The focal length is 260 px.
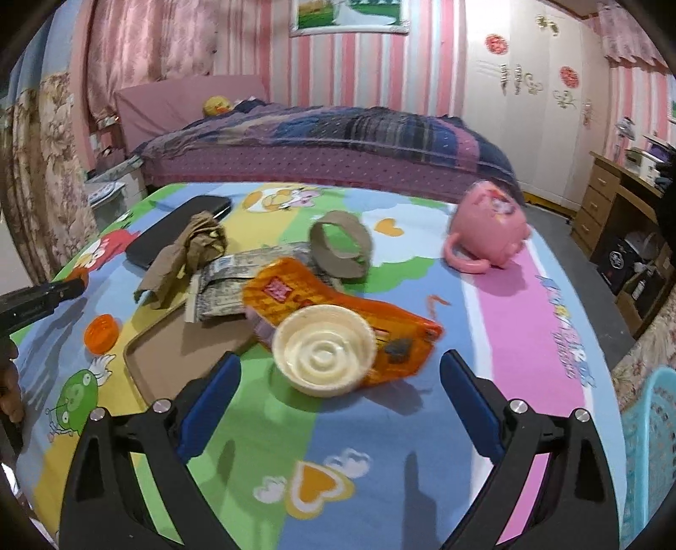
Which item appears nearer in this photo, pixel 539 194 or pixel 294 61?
pixel 539 194

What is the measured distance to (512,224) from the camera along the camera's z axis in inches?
8.06

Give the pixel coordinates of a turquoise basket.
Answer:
(651, 444)

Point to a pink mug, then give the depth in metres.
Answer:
[490, 229], 0.214 metres

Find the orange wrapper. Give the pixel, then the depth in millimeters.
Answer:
(403,328), 146 millimeters

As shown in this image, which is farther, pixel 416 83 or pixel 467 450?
pixel 416 83

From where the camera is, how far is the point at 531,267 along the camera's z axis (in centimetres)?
24.0

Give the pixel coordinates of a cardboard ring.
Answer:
(342,250)

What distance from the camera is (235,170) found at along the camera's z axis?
110.0 centimetres

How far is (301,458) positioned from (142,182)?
6.153ft

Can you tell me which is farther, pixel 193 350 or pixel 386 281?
pixel 386 281

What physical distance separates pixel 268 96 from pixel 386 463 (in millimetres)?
3503

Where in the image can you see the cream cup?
(324, 349)

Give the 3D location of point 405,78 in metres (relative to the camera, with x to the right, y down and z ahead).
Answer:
(0.698, -2.095, 2.093)

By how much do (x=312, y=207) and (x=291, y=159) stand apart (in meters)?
0.814

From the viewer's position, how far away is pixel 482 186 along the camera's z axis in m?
0.222

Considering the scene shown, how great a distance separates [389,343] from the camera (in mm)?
148

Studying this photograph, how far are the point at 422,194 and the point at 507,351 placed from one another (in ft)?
2.881

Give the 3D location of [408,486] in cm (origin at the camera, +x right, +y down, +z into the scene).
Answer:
(3.6, 10.9, 10.0)

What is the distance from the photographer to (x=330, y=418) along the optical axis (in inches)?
5.21

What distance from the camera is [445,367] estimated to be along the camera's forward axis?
0.105 metres

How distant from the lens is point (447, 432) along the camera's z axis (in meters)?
0.122
